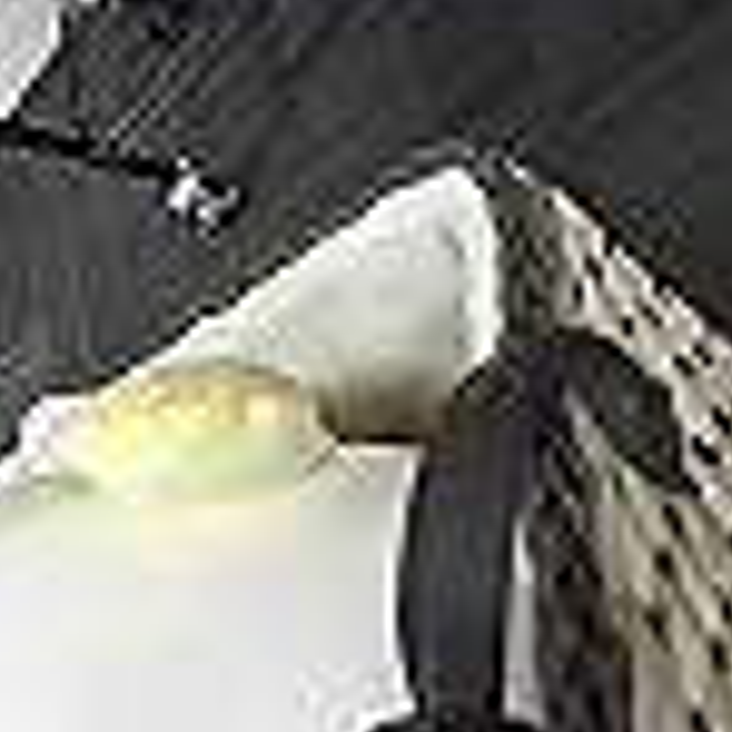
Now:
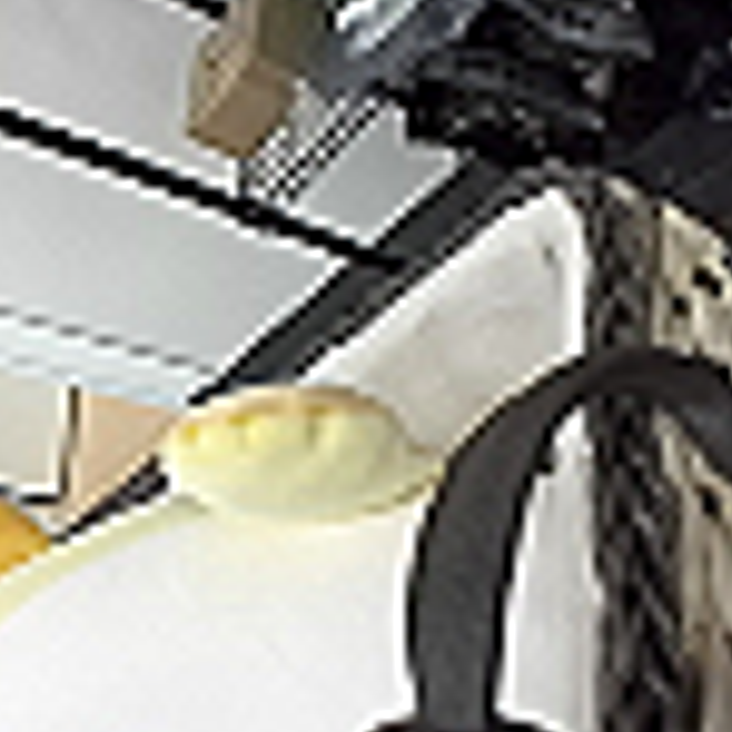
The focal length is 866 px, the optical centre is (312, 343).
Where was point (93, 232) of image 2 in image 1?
out of view
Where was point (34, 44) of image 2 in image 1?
out of view
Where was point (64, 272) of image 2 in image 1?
out of view
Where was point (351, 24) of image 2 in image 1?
out of view
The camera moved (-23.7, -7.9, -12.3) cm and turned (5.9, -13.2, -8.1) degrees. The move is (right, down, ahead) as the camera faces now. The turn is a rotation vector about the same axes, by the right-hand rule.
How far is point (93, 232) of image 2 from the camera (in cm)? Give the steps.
Same point in image 1: out of view, so can't triangulate
Estimated depth ~ 167.2 cm
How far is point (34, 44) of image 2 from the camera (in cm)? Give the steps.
Same point in image 1: out of view, so can't triangulate
Estimated depth ~ 127.6 cm
